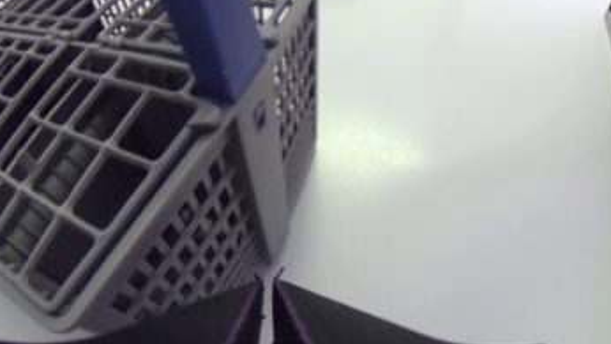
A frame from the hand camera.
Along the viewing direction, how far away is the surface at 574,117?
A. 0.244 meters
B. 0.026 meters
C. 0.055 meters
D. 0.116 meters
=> A
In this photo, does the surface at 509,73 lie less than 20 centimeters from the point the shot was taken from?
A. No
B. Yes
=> A
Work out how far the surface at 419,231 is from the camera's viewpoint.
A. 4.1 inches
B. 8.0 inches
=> B
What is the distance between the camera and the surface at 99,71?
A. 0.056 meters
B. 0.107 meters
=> B
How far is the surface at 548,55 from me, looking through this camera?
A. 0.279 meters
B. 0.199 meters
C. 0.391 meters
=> A
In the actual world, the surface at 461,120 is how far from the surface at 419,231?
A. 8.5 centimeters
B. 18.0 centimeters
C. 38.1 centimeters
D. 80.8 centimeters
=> A
